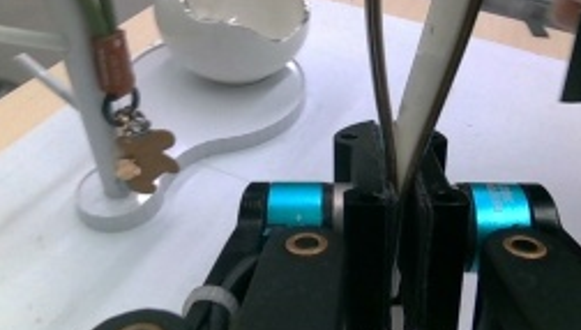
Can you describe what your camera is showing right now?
Black gripper fingers with bright blue parts are in front of a white surface, where a white stand holds a hanging brown charm and a white bowl with a jagged rim sits on its base.
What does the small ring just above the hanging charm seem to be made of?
It seems to be made of metal.
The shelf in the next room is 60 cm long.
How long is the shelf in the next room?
The shelf in the next room is 60 cm long.
distance from camera to the spot at (x=446, y=259)?
~8.1cm
Of the two, the white post at (x=61, y=12) and the spot at (x=305, y=61), which one is farther back?
the spot at (x=305, y=61)
Which is closer: the spot at (x=492, y=275), the spot at (x=164, y=111)?
the spot at (x=492, y=275)
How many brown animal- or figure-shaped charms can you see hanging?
There is one brown charm hanging.
the depth at the spot at (x=425, y=61)?
~8.4cm
